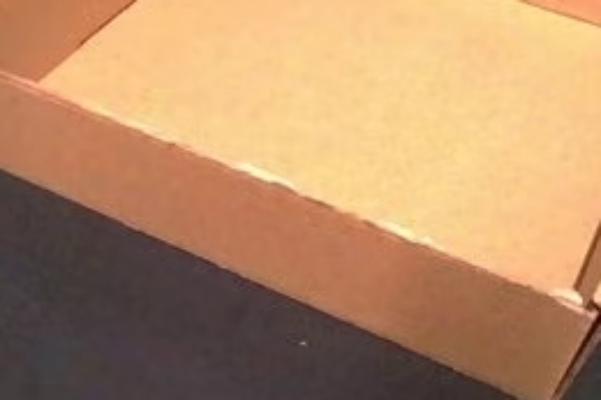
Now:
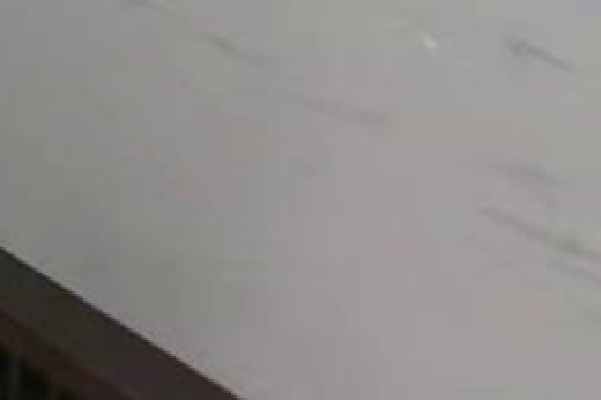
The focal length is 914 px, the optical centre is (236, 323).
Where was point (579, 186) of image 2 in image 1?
out of view
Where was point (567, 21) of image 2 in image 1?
out of view
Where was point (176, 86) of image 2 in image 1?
out of view
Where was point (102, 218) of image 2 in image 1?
out of view
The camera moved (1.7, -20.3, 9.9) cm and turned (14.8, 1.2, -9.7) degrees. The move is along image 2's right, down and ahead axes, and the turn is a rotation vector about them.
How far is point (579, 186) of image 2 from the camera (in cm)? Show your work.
Same point in image 1: out of view, so can't triangulate
Depth ≈ 31.5 cm
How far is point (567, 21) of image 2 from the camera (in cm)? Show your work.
Same point in image 1: out of view, so can't triangulate
Depth ≈ 29.8 cm
